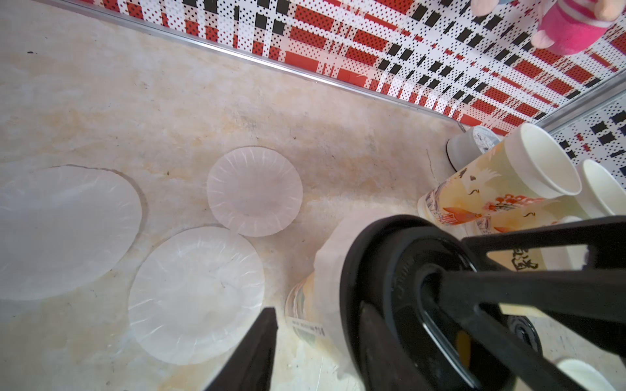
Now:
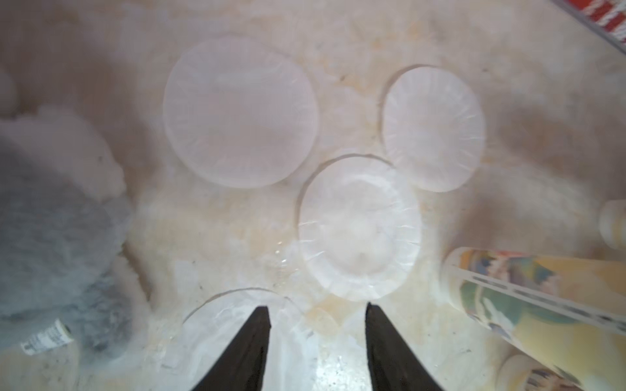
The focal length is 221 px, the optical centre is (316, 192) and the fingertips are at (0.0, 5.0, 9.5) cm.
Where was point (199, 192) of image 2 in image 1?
[6, 316]
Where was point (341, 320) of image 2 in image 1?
[197, 388]
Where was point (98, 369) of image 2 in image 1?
out of view
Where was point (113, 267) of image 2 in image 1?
out of view
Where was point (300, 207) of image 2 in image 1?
[130, 292]
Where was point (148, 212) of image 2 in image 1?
out of view
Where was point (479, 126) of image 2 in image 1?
[295, 177]
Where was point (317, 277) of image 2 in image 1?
[154, 354]
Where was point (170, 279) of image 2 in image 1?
out of view
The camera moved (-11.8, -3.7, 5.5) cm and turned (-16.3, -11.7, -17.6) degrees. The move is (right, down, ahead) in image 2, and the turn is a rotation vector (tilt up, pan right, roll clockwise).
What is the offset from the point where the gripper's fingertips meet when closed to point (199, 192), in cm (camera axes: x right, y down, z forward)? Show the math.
In image 1: (6, 316)
Lens distortion: small
Without the rotation = (6, 316) rotated by (16.3, 11.7, 17.6) degrees = (113, 161)
Parallax in x = 113 − 199 = -86 px
Pixels from centre = 113 − 316 = -203 px
Depth = (focal length × move right − pixels from centre × move ahead) ÷ parallax = (221 × (-11.8) − (-203) × 5.5) ÷ (-86) = (-2607.8 − (-1116.5)) ÷ (-86) = -1491.3 ÷ (-86) = 17.3 cm
Right of the camera = (x − centre x) × depth ÷ focal length = (199 − 316) × 17.3 ÷ 221 = -9.2 cm
Down from the camera = (y − centre y) × depth ÷ focal length = (192 − 192) × 17.3 ÷ 221 = 0.0 cm
Offset = (right, down, depth) − fingertips = (-9.2, 0.0, 17.3) − (0.0, 5.0, 9.5) = (-9.2, -5.0, 7.8) cm
Between the fingers? no
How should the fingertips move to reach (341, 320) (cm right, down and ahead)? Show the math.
In image 1: (197, 388)
Lens distortion: small
Without the rotation = (197, 388) rotated by (16.3, 11.7, 17.6) degrees = (231, 259)
Parallax in x = 231 − 341 = -110 px
Pixels from centre = 231 − 316 = -85 px
Depth = (focal length × move right − pixels from centre × move ahead) ÷ parallax = (221 × (-11.8) − (-85) × 5.5) ÷ (-110) = (-2607.8 − (-467.5)) ÷ (-110) = -2140.3 ÷ (-110) = 19.5 cm
Right of the camera ≈ 2.3 cm
Down from the camera ≈ 10.6 cm
Offset = (right, down, depth) − fingertips = (2.3, 10.6, 19.5) − (0.0, 5.0, 9.5) = (2.3, 5.6, 10.0) cm
Between the fingers? no
